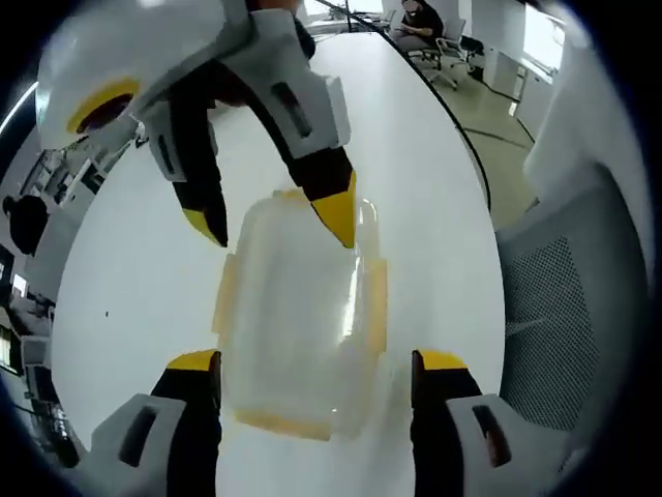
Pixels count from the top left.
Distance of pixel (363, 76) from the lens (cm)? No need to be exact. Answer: Estimated at 43 cm.
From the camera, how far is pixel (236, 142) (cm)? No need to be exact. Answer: Somewhere near 36 cm.
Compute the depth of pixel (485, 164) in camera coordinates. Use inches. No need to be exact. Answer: It's about 45 in away.
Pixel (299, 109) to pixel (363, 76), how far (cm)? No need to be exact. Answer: They're about 56 cm apart.
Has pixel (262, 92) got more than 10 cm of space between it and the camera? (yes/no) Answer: no
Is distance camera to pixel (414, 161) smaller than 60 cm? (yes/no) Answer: yes
